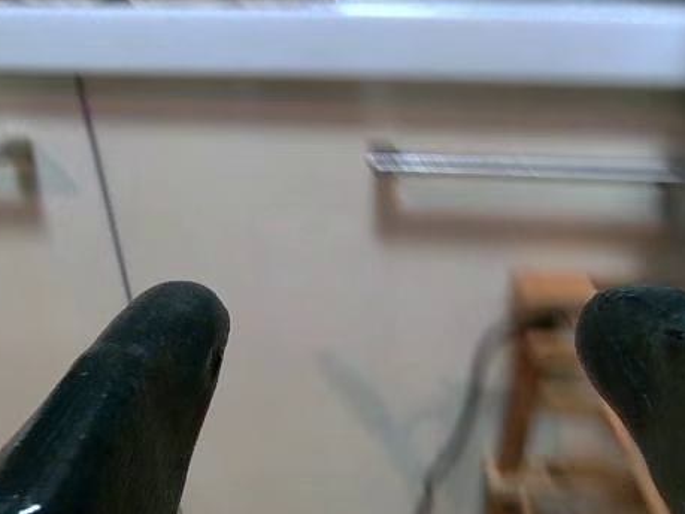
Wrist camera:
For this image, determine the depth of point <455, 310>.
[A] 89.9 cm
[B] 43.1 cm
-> [B]
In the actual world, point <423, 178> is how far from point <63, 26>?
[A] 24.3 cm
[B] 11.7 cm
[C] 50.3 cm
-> [A]
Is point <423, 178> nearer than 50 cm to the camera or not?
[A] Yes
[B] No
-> [A]
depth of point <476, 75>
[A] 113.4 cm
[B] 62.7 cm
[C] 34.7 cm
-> [C]
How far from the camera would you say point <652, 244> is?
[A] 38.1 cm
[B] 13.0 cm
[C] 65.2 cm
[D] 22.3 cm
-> [A]
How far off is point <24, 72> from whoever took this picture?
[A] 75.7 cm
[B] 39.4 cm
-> [B]
